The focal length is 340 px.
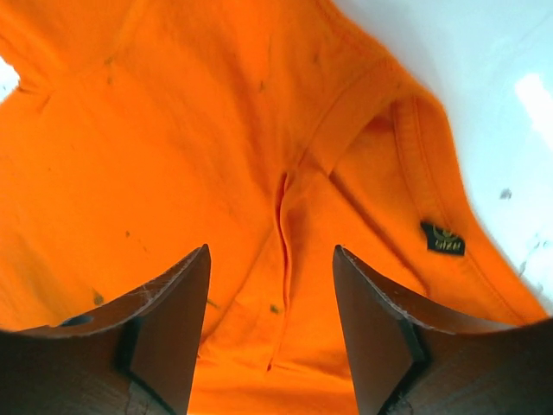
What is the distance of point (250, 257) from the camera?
0.223 meters

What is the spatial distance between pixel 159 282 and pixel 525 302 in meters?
0.167

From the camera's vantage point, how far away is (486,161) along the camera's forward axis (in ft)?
0.483

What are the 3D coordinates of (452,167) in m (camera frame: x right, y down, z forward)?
(0.079, -0.018, 0.150)

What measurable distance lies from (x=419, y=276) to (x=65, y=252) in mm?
315

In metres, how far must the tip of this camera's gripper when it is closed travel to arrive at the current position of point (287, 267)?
0.057

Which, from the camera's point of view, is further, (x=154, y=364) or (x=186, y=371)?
(x=186, y=371)

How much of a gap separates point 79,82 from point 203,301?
18.7cm

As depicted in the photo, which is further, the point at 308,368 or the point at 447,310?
the point at 308,368

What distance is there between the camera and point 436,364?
0.056 meters

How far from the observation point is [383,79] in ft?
0.447

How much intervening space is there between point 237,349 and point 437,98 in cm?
19.8

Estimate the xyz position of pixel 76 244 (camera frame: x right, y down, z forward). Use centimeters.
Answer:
(-18.3, 3.3, 30.8)

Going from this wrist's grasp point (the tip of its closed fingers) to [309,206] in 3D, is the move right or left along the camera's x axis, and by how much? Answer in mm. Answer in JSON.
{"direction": "right", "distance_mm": 21}

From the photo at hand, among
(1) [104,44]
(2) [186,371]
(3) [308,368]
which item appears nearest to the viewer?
(2) [186,371]

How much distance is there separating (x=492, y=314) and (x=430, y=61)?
0.124 meters

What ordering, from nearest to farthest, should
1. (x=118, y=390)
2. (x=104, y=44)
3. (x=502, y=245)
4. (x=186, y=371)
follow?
(x=118, y=390) < (x=186, y=371) < (x=502, y=245) < (x=104, y=44)

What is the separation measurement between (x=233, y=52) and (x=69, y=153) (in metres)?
0.171

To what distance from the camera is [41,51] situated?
0.760 ft

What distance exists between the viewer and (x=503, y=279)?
0.160 meters

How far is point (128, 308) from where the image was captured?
83 millimetres

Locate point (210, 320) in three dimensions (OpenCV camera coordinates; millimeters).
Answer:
(-51, 89, 267)

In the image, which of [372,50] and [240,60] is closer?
[372,50]

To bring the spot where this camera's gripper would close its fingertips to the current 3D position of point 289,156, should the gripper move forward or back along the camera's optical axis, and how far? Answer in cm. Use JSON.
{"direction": "forward", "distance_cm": 3.1}

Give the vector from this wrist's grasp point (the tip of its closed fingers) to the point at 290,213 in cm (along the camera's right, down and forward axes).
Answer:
(1.1, -1.8, 4.2)

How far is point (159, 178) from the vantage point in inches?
9.09

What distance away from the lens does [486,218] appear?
15.6 centimetres
